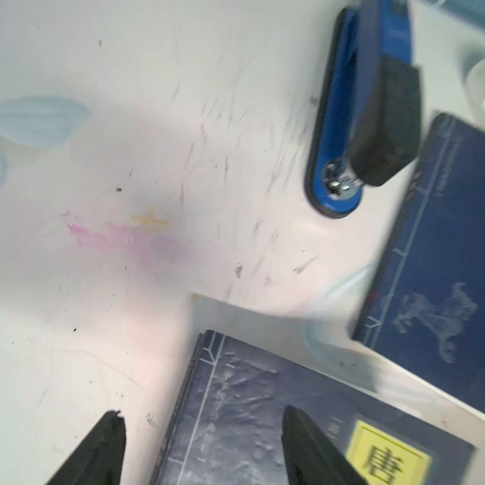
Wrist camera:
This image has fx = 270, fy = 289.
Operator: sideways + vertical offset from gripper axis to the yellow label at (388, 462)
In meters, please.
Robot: right: 0.090, then down: 0.054
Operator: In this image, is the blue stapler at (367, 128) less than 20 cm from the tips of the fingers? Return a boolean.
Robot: true
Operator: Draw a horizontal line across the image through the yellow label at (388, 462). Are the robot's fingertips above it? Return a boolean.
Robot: true
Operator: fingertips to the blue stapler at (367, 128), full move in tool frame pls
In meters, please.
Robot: right: 0.091, then up: 0.080, then forward: 0.103
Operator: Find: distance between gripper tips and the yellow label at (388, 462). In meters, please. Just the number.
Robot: 0.106
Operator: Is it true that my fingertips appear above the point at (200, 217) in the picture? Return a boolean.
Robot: false
